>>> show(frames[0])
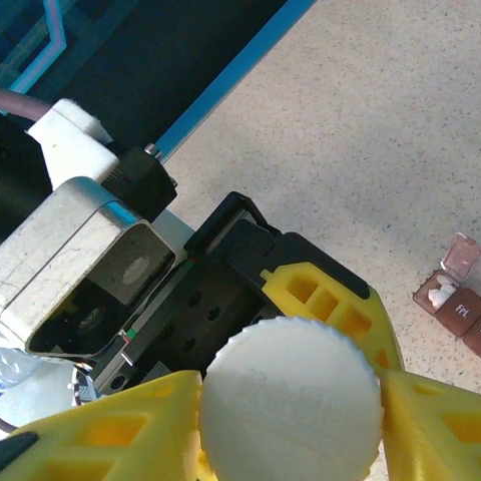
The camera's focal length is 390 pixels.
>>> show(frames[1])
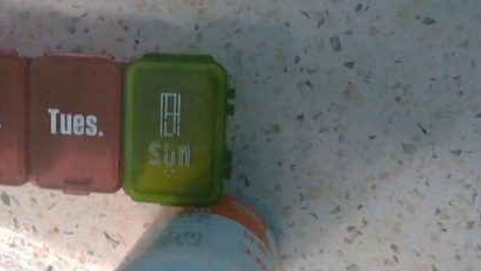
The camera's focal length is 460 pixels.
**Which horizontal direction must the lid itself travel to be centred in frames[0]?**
left

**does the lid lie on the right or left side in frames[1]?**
left

